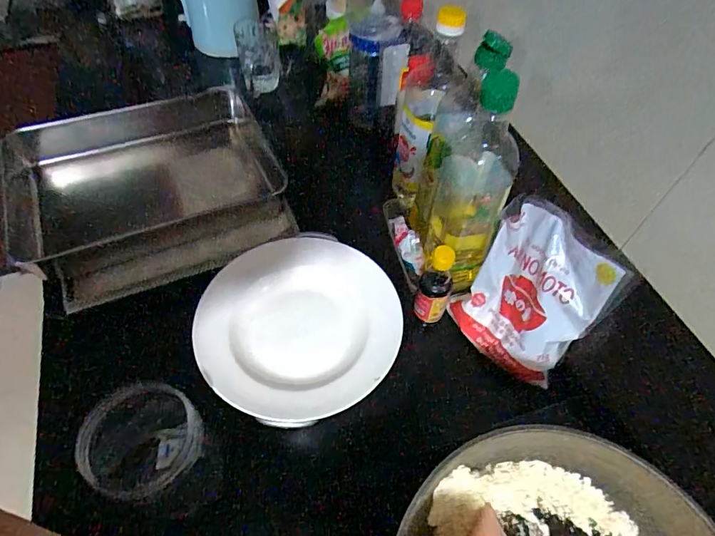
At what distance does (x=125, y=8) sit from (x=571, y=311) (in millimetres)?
1327

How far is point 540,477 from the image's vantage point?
36.2cm

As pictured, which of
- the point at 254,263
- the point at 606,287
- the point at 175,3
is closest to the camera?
the point at 606,287

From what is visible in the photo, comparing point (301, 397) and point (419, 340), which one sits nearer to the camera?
point (301, 397)

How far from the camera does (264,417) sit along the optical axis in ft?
1.34

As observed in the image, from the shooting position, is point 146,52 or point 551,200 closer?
point 551,200

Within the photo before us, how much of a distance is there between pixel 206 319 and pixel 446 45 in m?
0.43

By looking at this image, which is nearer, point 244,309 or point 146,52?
point 244,309

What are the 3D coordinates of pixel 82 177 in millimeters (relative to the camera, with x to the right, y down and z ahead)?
(-479, -157, 770)

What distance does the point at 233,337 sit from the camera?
1.584 feet

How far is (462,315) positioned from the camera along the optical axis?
0.57 metres

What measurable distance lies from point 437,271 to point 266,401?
0.796 feet

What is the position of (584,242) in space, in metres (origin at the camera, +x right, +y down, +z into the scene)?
(0.229, -0.025, 0.445)

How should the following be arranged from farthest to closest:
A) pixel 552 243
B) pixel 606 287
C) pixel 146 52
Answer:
pixel 146 52 > pixel 552 243 > pixel 606 287

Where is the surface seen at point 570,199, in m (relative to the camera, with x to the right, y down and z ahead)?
(0.218, -0.069, 0.453)

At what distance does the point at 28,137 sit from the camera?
69.3 cm

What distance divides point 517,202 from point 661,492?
29.7 cm

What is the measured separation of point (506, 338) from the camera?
1.764 ft

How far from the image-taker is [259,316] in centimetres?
50.4

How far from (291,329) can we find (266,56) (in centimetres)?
65.0

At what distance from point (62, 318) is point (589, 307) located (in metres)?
0.62

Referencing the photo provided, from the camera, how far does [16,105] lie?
1.37m

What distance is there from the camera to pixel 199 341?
0.46 meters
